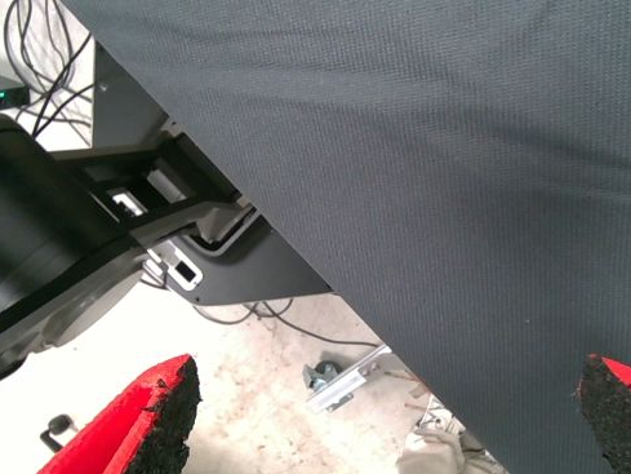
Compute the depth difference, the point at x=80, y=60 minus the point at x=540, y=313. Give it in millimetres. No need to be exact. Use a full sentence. The difference in camera distance, the point at x=80, y=60 minus the point at x=540, y=313, is 1069 mm.
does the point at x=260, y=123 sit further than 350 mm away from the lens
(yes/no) No.
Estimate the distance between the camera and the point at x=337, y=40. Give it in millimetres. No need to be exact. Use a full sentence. The point at x=337, y=40 has a depth from the camera of 126 mm.
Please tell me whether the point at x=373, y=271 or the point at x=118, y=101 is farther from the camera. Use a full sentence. Comparing how far the point at x=373, y=271 and the point at x=118, y=101 are from the camera, the farther is the point at x=118, y=101.
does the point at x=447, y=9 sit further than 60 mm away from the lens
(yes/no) Yes.
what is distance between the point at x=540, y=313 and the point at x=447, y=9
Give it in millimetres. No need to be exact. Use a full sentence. Going straight from the point at x=540, y=313 to the point at x=447, y=9 covers 82 mm.
